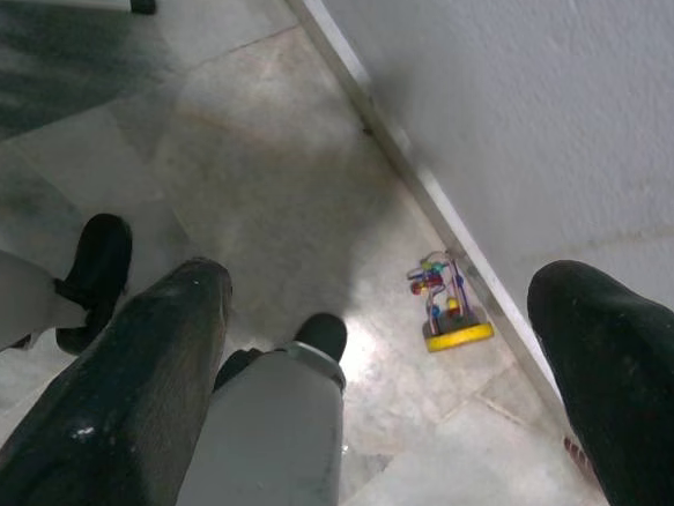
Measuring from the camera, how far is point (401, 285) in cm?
64.7

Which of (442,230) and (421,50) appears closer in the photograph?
(421,50)

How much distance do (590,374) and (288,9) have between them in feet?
2.245

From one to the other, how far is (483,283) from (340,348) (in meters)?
0.202

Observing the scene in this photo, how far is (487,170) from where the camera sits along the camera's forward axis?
40.0cm

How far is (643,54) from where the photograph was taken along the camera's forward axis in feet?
0.646

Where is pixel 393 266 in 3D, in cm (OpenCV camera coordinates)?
(7.6, 1.9, 64.7)

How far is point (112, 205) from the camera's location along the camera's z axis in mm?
659

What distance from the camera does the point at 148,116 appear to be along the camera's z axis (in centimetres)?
65.7

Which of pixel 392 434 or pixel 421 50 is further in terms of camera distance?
pixel 392 434

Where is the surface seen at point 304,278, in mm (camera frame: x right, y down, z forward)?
(-46, 36, 650)

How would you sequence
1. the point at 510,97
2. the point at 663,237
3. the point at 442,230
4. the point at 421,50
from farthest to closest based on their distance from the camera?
the point at 442,230, the point at 421,50, the point at 510,97, the point at 663,237

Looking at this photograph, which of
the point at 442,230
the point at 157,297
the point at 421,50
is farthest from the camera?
the point at 442,230

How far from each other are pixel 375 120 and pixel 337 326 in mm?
273

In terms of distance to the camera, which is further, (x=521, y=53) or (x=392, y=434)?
(x=392, y=434)

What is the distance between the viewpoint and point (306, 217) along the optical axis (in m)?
0.651

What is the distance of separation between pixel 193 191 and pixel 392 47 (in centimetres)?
34.9

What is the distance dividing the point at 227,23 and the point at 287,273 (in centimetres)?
35.7

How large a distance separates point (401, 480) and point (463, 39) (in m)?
0.565

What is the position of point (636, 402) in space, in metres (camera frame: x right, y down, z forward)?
(0.042, 0.021, 0.066)

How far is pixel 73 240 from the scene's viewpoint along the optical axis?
660mm

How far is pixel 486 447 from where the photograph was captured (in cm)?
64.6

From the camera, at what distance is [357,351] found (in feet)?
2.126
